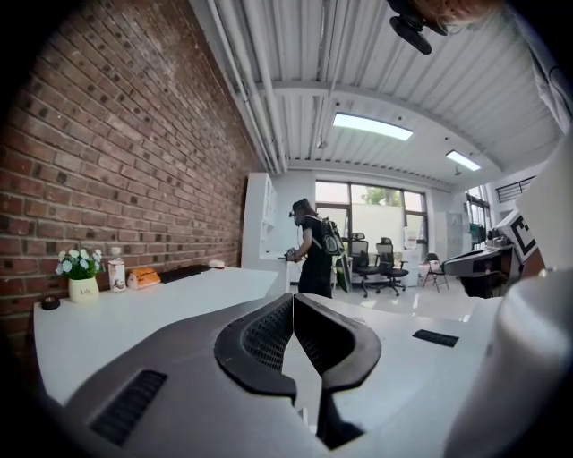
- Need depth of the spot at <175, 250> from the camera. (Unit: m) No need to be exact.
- Roughly 0.73m.
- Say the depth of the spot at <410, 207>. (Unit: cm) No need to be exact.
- The camera is 310cm from the spot at <410, 207>.
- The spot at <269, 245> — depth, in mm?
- The camera is 2850mm from the spot at <269, 245>.
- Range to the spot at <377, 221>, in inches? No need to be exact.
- The depth is 124in.
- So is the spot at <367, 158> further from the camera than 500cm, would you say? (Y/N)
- N
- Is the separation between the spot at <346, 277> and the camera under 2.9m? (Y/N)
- Y
